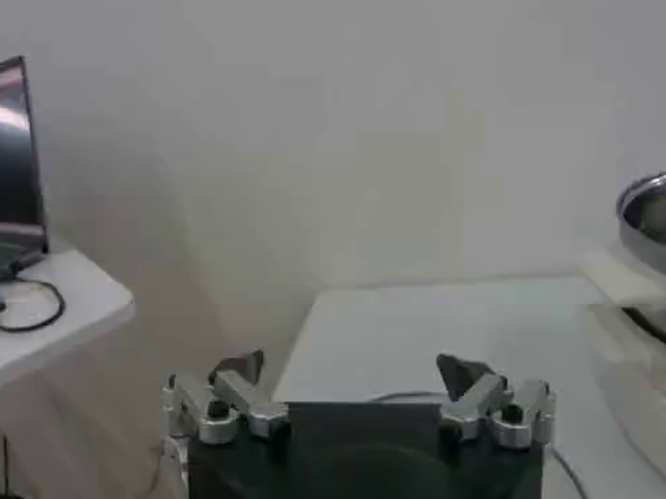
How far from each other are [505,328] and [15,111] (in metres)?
0.734

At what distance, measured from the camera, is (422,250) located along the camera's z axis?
0.759 metres

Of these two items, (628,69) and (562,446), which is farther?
(628,69)

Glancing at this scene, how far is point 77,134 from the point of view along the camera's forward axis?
2.649ft

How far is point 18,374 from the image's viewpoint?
14.71 inches

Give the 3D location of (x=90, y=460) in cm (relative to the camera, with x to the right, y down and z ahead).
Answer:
(-68.8, 59.7, 125.3)

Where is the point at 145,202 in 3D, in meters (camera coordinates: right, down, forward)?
(-0.352, -0.088, 0.837)

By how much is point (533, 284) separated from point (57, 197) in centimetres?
89.2

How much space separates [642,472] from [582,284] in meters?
0.337

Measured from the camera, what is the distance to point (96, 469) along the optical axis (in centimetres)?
126.6

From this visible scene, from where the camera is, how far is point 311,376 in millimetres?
613

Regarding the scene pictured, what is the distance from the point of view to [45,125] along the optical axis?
81.4 cm

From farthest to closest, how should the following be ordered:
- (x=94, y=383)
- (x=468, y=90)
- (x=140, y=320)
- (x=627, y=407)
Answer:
(x=94, y=383)
(x=140, y=320)
(x=468, y=90)
(x=627, y=407)

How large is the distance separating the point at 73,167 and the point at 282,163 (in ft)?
1.365

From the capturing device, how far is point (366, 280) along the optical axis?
2.640 ft

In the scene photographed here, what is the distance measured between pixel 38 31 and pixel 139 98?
0.199 metres

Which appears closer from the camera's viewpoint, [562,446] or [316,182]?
[562,446]

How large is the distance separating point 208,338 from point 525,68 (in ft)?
2.518

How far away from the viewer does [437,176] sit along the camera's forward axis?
0.702m

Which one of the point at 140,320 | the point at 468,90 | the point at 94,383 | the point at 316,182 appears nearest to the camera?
the point at 468,90

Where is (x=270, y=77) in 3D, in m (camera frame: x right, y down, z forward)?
(-0.097, -0.266, 0.693)

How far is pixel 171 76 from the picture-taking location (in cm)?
72.6

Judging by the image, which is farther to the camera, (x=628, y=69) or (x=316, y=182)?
(x=316, y=182)
